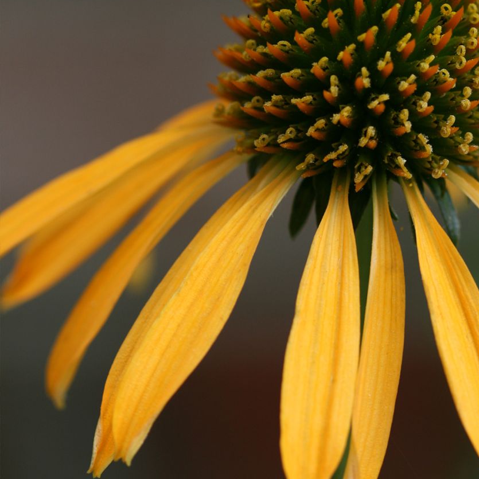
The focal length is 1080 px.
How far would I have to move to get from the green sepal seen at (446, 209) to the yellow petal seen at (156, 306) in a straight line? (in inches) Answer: 1.4 inches or so.
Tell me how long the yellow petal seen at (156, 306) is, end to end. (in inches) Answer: I'd say 1.5 inches.
